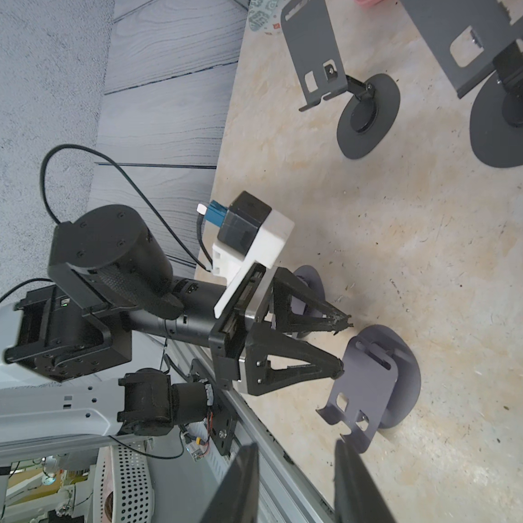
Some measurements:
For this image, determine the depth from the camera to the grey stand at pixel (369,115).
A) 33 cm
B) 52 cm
A)

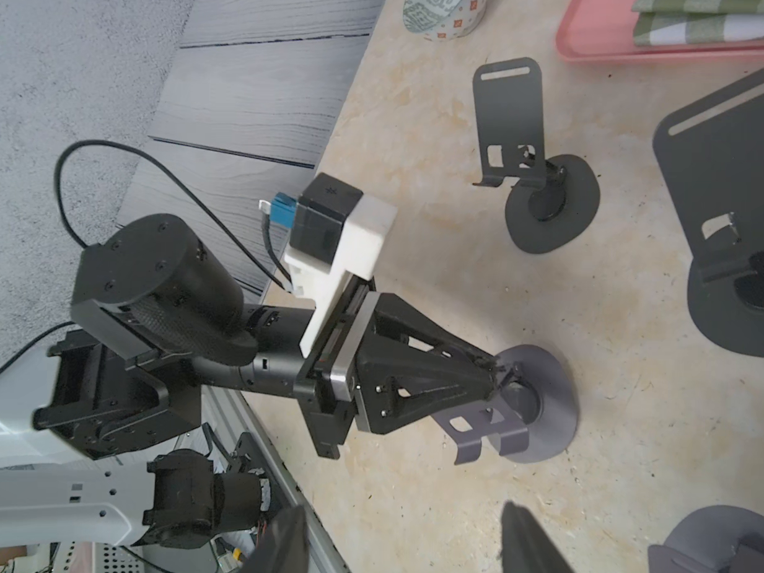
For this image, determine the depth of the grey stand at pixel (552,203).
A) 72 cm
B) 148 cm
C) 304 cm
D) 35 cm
D)

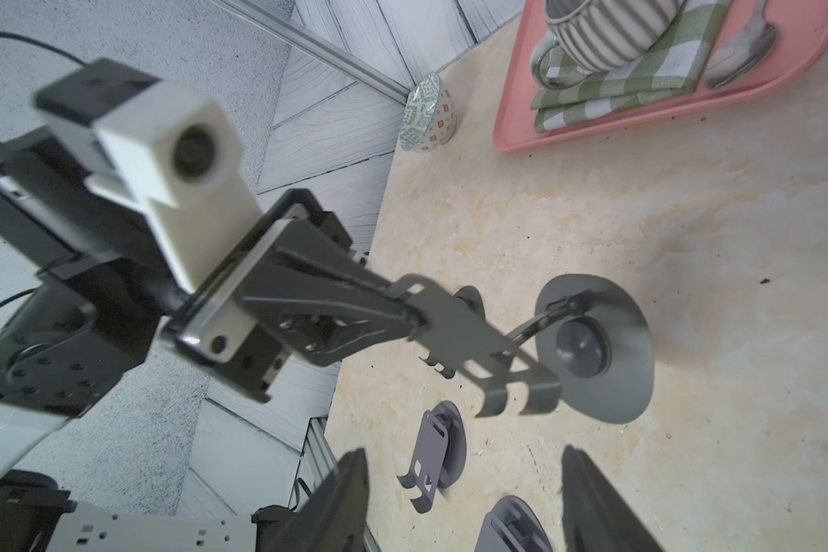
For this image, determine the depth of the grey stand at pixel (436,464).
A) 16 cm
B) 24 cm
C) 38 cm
C)

